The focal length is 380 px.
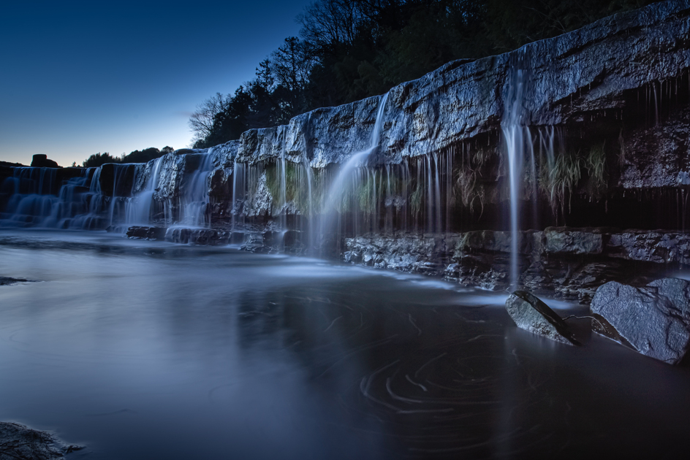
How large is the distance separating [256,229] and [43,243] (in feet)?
28.6

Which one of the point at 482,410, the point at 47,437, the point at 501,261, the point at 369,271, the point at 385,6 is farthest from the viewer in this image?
the point at 385,6

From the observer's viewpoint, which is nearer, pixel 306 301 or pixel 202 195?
pixel 306 301

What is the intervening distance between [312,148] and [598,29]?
743 centimetres

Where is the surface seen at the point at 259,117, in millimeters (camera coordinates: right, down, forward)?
(-6663, -8744, 29396)

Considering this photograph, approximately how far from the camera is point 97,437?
216 centimetres

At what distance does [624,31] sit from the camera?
536 centimetres

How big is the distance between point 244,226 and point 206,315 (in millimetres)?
11117

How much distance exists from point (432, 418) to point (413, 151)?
6.79m

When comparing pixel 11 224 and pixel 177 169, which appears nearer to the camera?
pixel 177 169

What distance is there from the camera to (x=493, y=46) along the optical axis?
40.7 ft

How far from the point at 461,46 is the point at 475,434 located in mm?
13063

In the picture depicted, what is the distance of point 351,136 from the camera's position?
406 inches

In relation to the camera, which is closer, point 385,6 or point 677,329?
point 677,329

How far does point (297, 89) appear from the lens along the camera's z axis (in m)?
29.0

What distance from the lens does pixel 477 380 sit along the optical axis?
3081mm

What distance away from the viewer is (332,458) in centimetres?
209

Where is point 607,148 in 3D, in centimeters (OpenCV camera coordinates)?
(419, -131, 619)

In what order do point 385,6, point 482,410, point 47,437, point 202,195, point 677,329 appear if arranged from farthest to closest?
1. point 385,6
2. point 202,195
3. point 677,329
4. point 482,410
5. point 47,437

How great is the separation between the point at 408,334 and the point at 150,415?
267cm

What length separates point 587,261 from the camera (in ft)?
20.2

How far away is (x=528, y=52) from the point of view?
641 centimetres

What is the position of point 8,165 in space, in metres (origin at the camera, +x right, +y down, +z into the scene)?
(-24.02, -4.62, 26.89)
